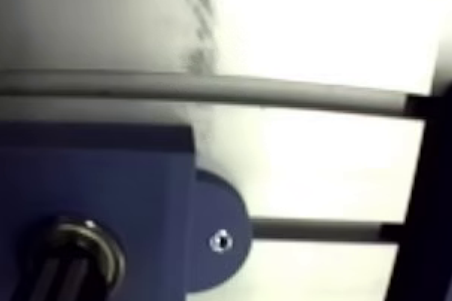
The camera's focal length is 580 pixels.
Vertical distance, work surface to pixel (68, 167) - 0.9 inches
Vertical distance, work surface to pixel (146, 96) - 0.0 inches
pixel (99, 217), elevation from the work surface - 0.9 inches
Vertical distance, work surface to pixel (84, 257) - 1.3 inches
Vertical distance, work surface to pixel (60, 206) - 0.9 inches
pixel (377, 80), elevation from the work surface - 0.0 inches
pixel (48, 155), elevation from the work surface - 0.9 inches
